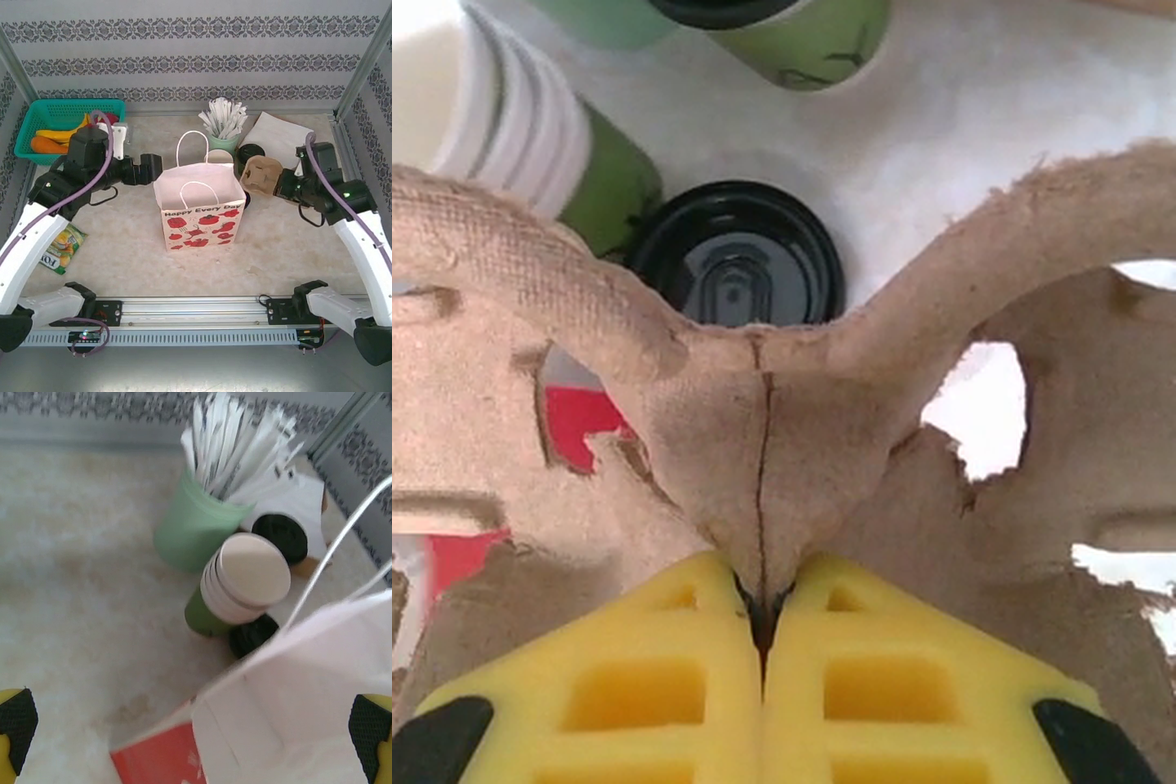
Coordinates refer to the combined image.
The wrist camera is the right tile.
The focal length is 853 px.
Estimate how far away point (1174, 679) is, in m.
0.11
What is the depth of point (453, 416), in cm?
10.6
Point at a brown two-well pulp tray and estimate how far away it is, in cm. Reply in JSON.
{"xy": [719, 383], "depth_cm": 8.3}
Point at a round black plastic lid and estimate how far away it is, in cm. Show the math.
Position in the image: (736, 253)
Edges: (624, 254), (837, 254)
Size in pixels = 837 − 624 = 213 px
Physical size ≈ 8.7 cm
Distance = focal length × physical size ÷ size in pixels = 853 × 8.7 ÷ 213 = 34.8 cm
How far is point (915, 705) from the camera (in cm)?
7.1
